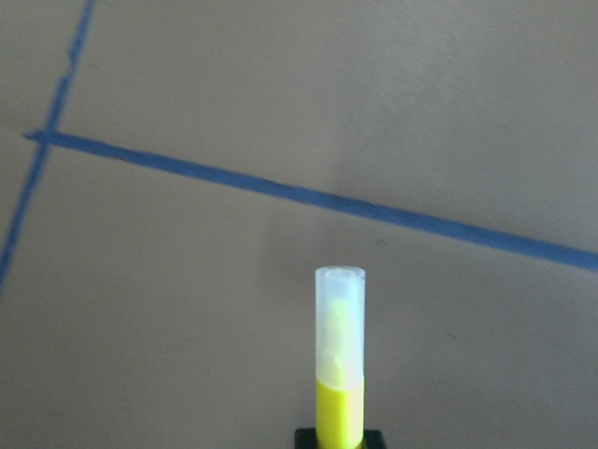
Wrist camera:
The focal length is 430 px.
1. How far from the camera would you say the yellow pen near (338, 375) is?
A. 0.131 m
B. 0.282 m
A
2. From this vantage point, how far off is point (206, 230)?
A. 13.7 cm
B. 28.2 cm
B
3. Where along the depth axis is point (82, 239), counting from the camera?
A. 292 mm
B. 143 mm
A
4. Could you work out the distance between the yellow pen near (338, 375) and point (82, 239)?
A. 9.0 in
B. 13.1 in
A
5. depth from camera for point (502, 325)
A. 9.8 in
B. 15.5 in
A
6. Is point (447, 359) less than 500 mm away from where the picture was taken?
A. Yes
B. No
A
